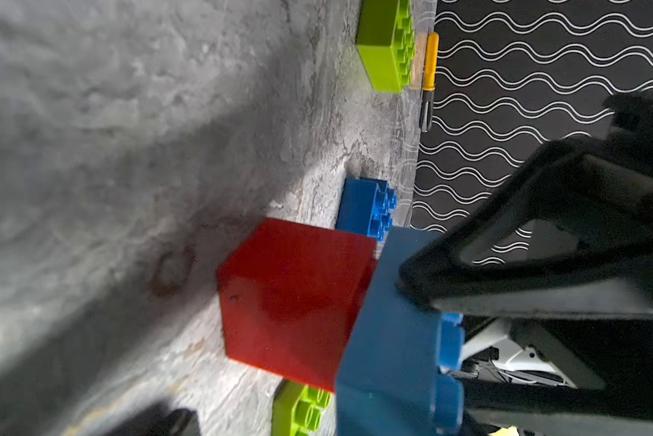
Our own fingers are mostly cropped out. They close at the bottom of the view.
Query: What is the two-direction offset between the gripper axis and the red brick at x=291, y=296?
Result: Left by 0.8 centimeters; up by 2.5 centimeters.
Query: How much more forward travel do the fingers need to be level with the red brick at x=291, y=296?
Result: 1.8 centimeters.
